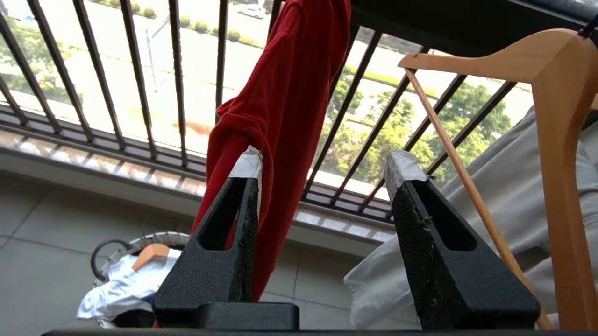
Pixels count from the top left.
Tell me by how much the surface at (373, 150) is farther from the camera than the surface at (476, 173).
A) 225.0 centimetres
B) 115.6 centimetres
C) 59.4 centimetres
C
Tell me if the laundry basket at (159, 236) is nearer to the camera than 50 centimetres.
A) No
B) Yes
A
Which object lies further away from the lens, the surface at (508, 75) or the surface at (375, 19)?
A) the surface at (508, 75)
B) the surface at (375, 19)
B
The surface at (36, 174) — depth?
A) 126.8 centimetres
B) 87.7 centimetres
A
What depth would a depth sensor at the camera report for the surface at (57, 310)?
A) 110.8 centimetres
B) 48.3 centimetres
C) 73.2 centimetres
A
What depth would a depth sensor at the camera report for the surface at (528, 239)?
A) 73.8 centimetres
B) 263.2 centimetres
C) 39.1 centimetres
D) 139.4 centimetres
C
